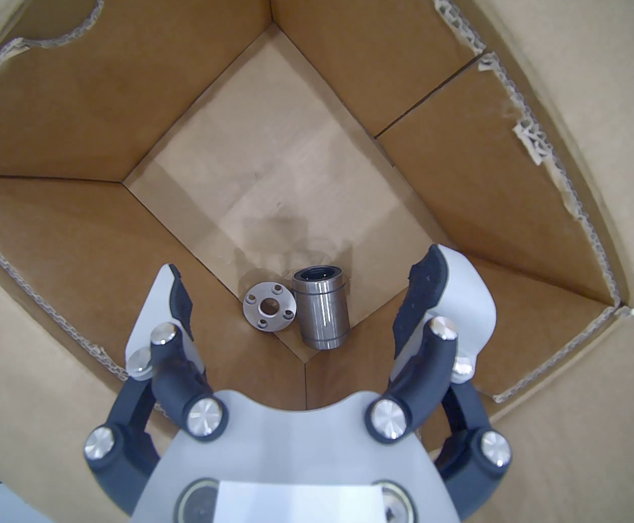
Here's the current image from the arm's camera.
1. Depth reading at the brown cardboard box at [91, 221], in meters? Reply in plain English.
Estimated at 0.165 m.
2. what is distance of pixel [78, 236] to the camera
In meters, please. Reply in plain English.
Pixel [78, 236] sits about 0.148 m away.
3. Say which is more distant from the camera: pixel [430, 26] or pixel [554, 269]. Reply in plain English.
Pixel [554, 269] is farther.
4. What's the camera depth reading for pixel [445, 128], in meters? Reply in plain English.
I'd estimate 0.142 m.
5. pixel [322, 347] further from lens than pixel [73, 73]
Yes
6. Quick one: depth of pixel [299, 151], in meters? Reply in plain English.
Close to 0.233 m.
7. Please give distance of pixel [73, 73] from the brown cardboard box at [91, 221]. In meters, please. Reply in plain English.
Close to 0.099 m.
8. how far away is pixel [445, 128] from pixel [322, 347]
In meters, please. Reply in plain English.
I'd say 0.201 m.
